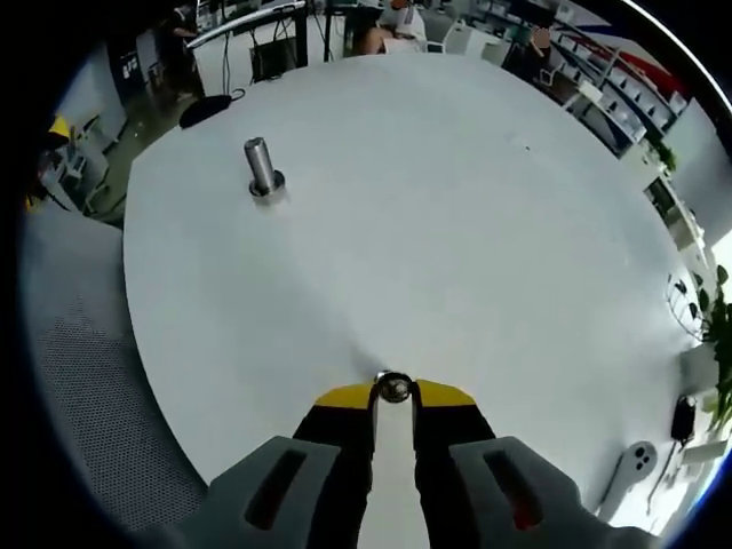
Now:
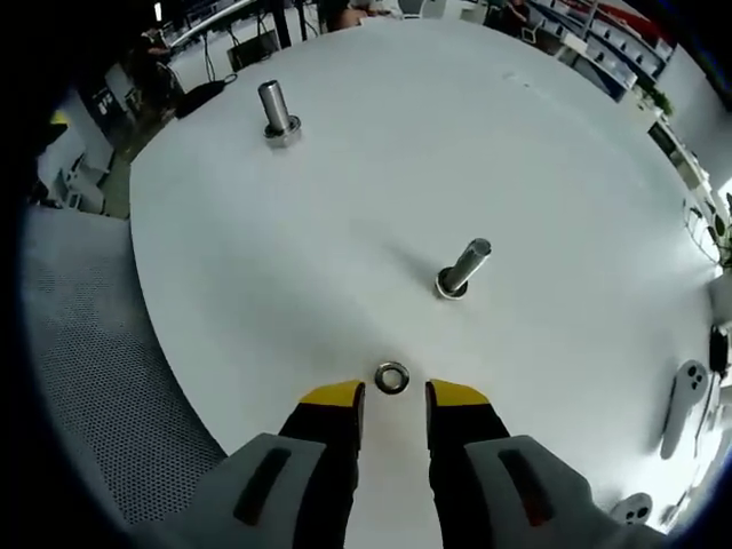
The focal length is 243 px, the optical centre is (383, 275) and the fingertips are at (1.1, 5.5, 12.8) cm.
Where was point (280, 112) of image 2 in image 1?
[266, 171]
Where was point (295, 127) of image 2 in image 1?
[280, 185]
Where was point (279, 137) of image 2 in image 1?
[263, 196]
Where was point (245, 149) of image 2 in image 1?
[230, 199]
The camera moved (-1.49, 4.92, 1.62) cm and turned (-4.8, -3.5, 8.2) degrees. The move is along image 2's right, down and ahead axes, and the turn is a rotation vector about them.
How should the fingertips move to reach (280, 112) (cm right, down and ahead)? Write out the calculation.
Same point in image 1: (266, 171)
Lens distortion: too large to triangulate
Estimated depth ≈ 15.7 cm
Right of the camera ≈ -8.7 cm
Down from the camera ≈ -13.8 cm
Offset = (right, down, depth) - fingertips = (-8.7, -13.8, 15.7) - (1.1, 5.5, 12.8) = (-9.8, -19.3, 2.9) cm
Is that point where the fingertips would close? no
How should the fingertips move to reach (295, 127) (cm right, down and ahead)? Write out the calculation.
Same point in image 1: (280, 185)
Lens distortion: too large to triangulate
Estimated depth ≈ 17.6 cm
Right of the camera ≈ -7.8 cm
Down from the camera ≈ -13.2 cm
Offset = (right, down, depth) - fingertips = (-7.8, -13.2, 17.6) - (1.1, 5.5, 12.8) = (-8.9, -18.7, 4.8) cm
Is that point where the fingertips would close? no
